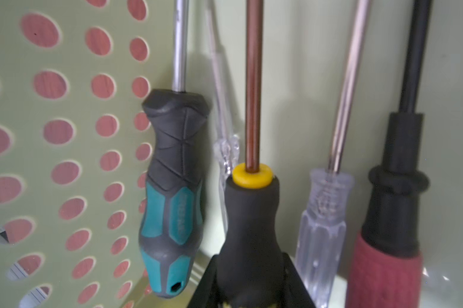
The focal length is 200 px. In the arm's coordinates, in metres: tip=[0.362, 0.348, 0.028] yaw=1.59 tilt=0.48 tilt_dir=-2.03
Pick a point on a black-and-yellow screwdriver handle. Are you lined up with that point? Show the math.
Black-and-yellow screwdriver handle: at (250, 279)
Going straight down, the gripper lands at: (255, 267)
Gap right in the image ≈ 0.008 m, ignoring height (the point only appears left of the landing spot because of the viewpoint)
Gap up in the image ≈ 0.018 m, ignoring height (the point only appears below the landing spot because of the viewpoint)
Image right, in the arm's axes = (cos(yaw), sin(yaw)) = (cos(1.59), sin(1.59)) = (-0.019, 1.000)
Image up, in the arm's axes = (-sin(yaw), cos(yaw)) = (-1.000, -0.019)
Move = gap right * image right + gap up * image up = 0.008 * (-0.019, 1.000) + 0.018 * (-1.000, -0.019) = (-0.018, 0.008) m
Target = tip + move = (0.362, 0.348) + (-0.018, 0.008) = (0.344, 0.356) m
Length of the move = sqrt((-0.018)^2 + 0.008^2) = 0.01970 m
Lined up (within 0.02 m)? 0.01970 < 0.02, so yes
